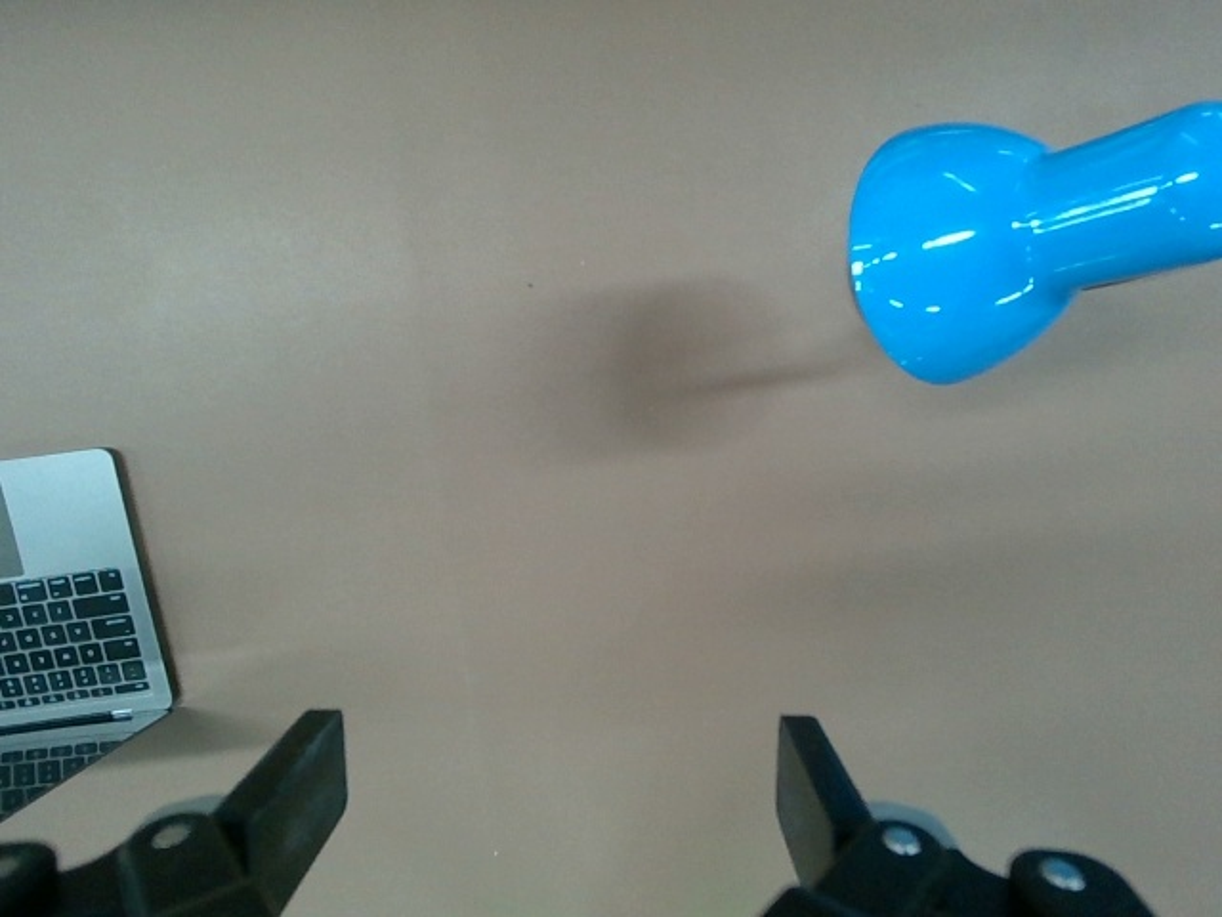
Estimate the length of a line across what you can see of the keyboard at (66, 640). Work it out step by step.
Physical size: about 10.2 cm
Opposite edges: (57, 575), (75, 700)
Size in the image = sqrt((75 - 57)^2 + (700 - 575)^2) = 126 px
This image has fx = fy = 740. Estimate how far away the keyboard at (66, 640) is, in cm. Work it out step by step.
Distance = focal length * physical size / size in the image = 740 * 10.2 / 126 = 59.9 cm
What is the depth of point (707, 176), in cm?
54.1
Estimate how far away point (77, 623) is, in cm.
56.6
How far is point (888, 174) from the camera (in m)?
0.32
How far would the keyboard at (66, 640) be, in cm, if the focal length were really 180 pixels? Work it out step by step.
Distance = focal length * physical size / size in the image = 180 * 10.2 / 126 = 14.6 cm
